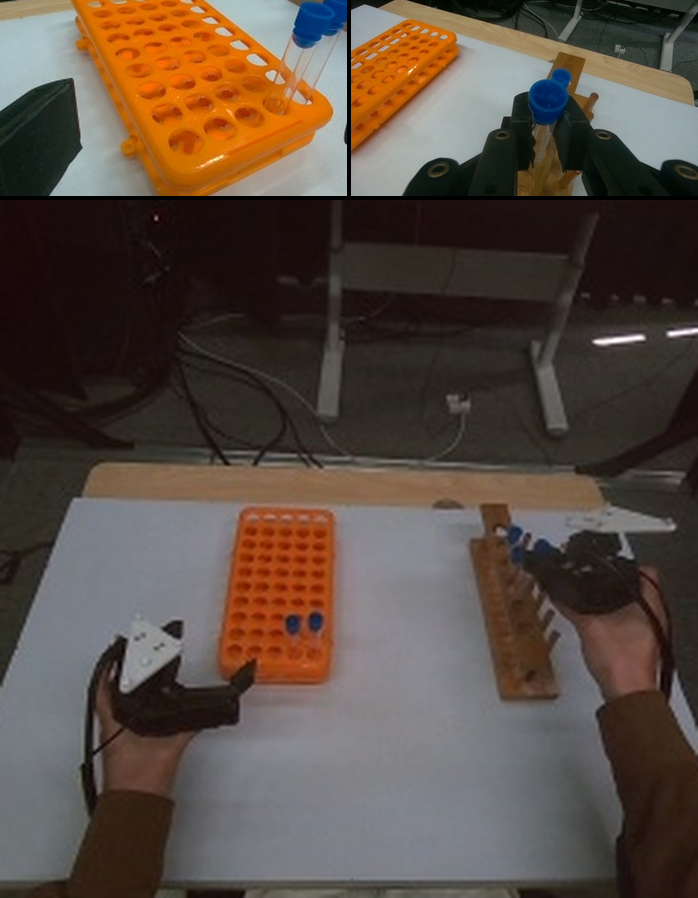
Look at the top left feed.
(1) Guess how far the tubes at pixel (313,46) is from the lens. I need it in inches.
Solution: 5.4
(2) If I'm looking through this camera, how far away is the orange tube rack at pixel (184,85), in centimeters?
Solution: 19.3
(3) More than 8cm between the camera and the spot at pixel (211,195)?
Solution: yes
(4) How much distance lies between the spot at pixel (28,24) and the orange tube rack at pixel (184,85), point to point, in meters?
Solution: 0.231
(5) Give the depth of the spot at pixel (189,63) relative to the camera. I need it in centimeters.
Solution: 20.2
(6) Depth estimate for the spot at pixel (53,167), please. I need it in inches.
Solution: 3.0
